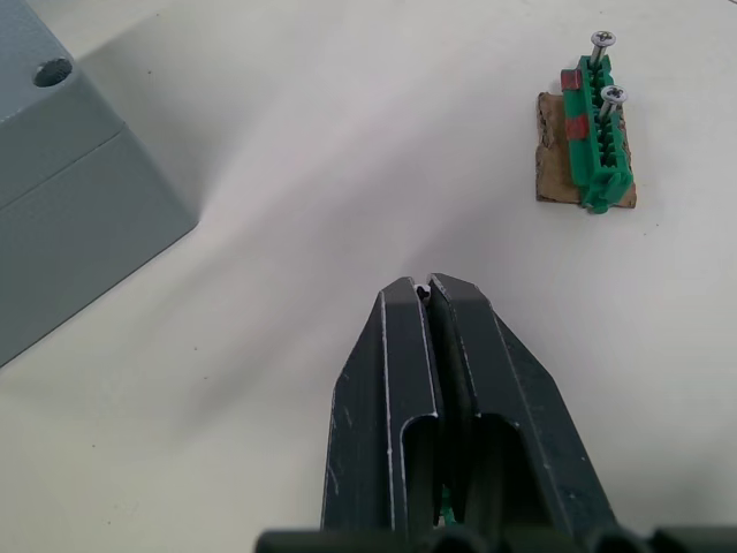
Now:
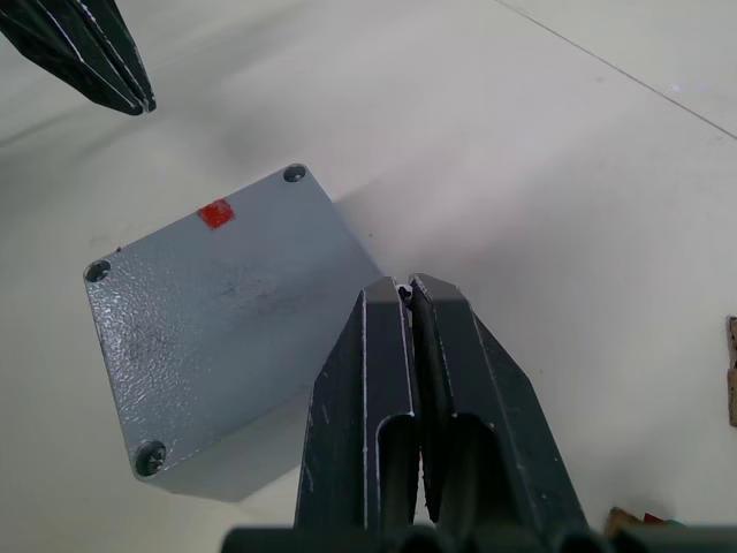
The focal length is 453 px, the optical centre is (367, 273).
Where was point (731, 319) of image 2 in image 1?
[540, 95]
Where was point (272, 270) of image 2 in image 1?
out of view
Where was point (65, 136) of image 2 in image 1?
out of view
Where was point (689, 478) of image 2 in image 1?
[487, 254]
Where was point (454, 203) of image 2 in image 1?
[247, 17]
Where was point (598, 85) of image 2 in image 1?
out of view
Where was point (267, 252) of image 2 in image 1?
out of view
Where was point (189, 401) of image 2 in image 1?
out of view
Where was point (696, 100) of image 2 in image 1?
out of view
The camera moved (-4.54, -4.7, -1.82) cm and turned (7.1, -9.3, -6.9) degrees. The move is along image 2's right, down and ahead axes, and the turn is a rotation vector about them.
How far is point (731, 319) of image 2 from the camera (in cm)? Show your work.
Same point in image 1: (540, 95)
Lens distortion: too large to triangulate
Depth by eye ≈ 15.8 cm
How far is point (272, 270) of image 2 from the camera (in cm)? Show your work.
Same point in image 1: out of view, so can't triangulate
Depth by eye ≈ 13.3 cm
